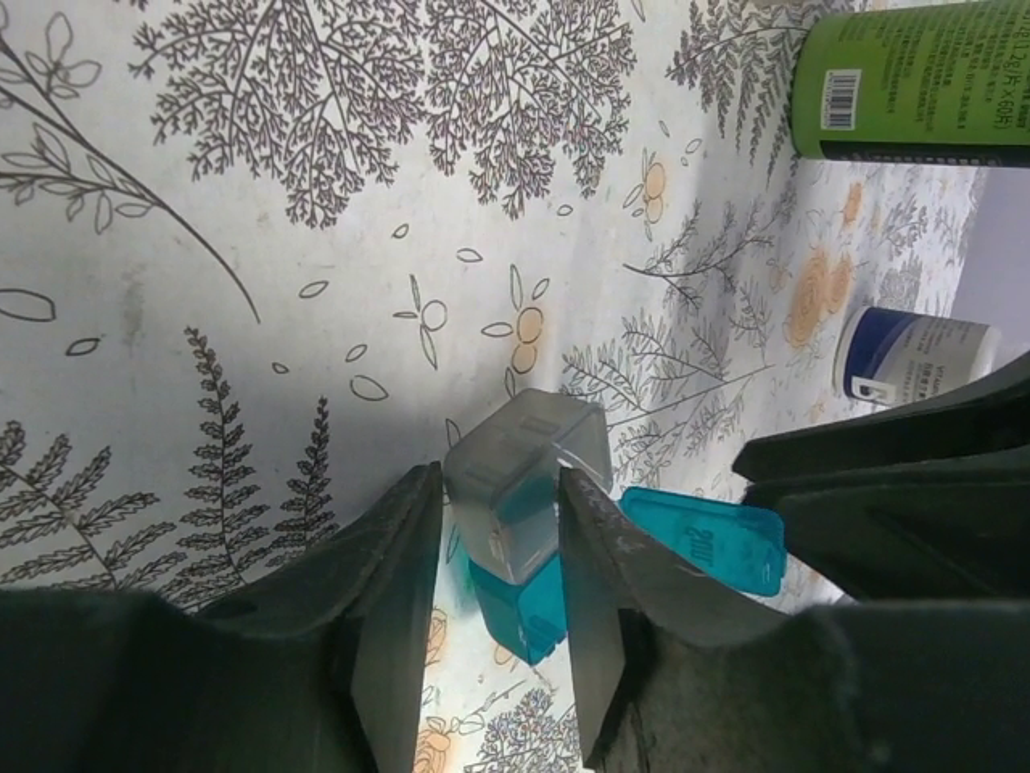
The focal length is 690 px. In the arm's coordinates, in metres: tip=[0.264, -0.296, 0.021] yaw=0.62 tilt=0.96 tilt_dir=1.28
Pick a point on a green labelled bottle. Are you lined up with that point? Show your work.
Green labelled bottle: pixel (997, 81)
Going straight down, the gripper lands at: (495, 480)
Gap right in the image ≈ 0.164 m
Gap up in the image ≈ 0.087 m
Image right, in the arm's axes = (cos(yaw), sin(yaw)) = (cos(0.62), sin(0.62)) = (0.814, 0.581)
Image up, in the arm's axes = (-sin(yaw), cos(yaw)) = (-0.581, 0.814)
Move = gap right × image right + gap up × image up = 0.164 × (0.814, 0.581) + 0.087 × (-0.581, 0.814) = (0.083, 0.166) m
Target = tip + move = (0.264, -0.296) + (0.083, 0.166) = (0.347, -0.130) m
Distance to move = √(0.083² + 0.166²) = 0.186 m
Lined up (within 0.02 m)? 0.186 ≥ 0.02, so no
